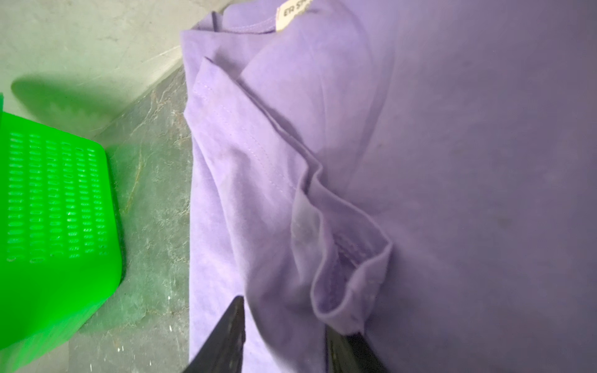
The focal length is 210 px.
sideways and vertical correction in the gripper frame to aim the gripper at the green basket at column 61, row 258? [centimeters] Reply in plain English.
The in-plane displacement from the gripper axis to the green basket at column 61, row 258 amounts to 20.9 cm left and 5.7 cm down.
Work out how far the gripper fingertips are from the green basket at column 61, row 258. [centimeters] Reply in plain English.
From the end effector fingertips to the green basket at column 61, row 258 it is 23.4 cm.
